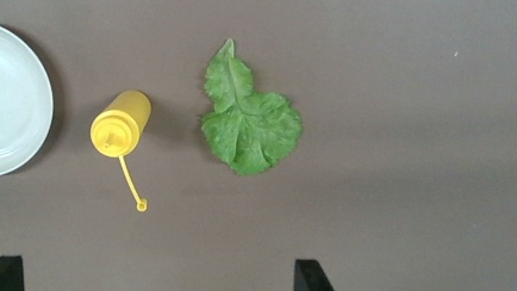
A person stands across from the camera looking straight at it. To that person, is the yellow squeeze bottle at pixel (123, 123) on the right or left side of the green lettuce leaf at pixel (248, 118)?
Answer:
Right
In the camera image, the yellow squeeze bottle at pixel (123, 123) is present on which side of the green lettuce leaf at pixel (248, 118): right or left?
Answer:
Left
